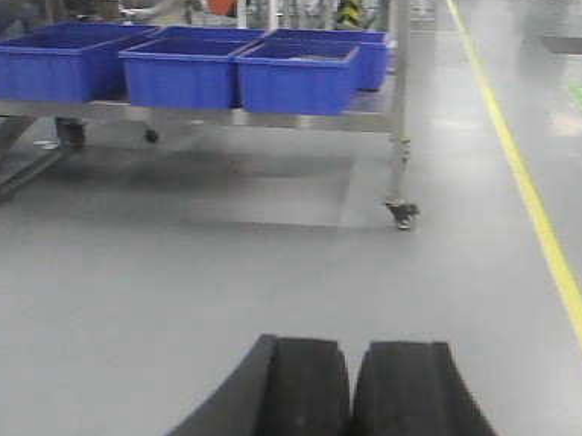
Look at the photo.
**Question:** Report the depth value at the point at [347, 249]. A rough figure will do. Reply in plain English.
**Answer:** I'd estimate 2.3m.

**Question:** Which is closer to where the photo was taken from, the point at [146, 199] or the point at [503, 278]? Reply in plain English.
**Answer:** Closer: the point at [503, 278]

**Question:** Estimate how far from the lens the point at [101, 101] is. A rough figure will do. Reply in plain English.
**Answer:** The depth is 2.5m.

